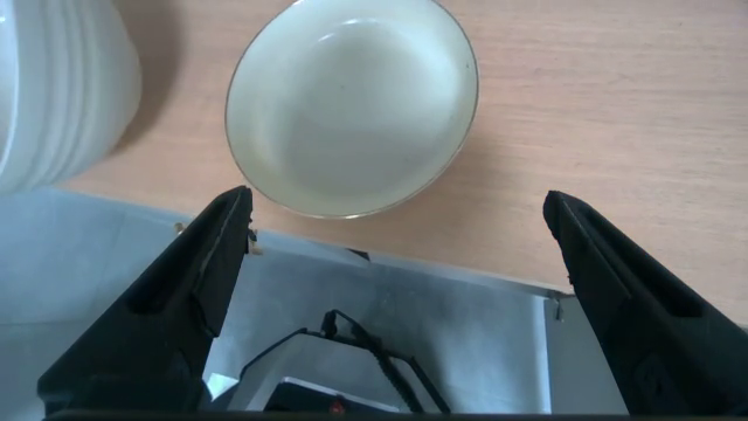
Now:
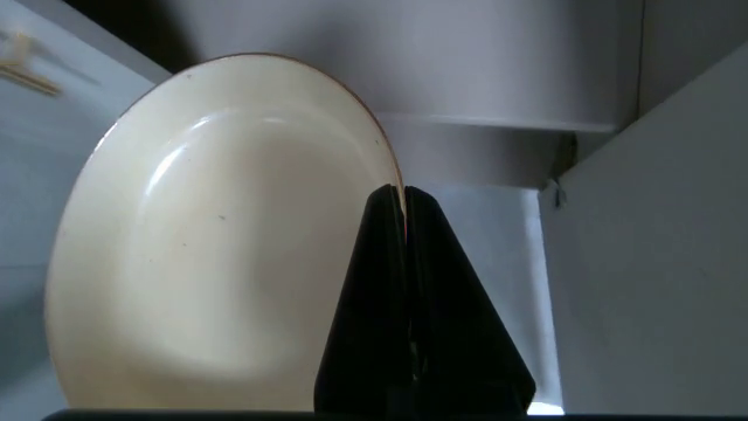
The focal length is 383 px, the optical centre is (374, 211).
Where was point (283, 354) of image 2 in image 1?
out of view
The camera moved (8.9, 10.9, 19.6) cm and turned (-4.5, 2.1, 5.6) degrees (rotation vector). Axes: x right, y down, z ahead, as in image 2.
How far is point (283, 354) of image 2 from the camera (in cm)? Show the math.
Match in image 1: out of view, so can't triangulate
Depth by eye ≈ 17.8 cm
